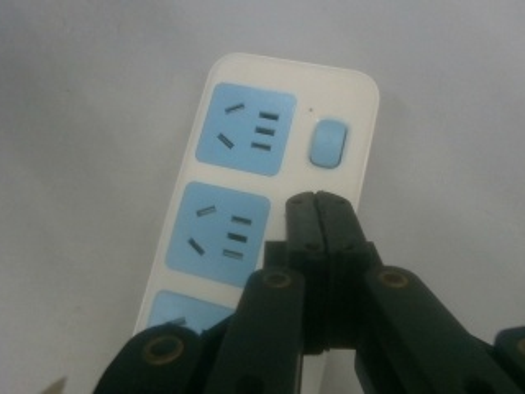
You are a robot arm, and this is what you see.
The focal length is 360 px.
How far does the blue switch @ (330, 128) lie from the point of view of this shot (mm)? 131
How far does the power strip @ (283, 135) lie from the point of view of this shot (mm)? 135
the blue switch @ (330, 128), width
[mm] 12
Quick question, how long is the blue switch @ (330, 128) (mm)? 17
